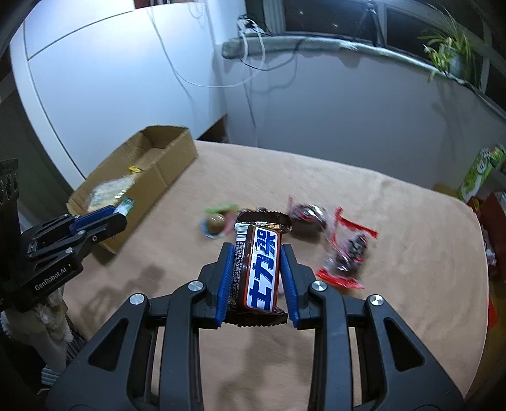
The brown ball at (x=215, y=223) or the tan cloth at (x=243, y=360): which one is nearer the camera? Use a full sentence.
The nearer to the camera, of the brown ball at (x=215, y=223) and the tan cloth at (x=243, y=360), is the tan cloth.
Would you say the brown ball at (x=215, y=223) is wider than 0.6 inches? Answer yes or no.
Yes
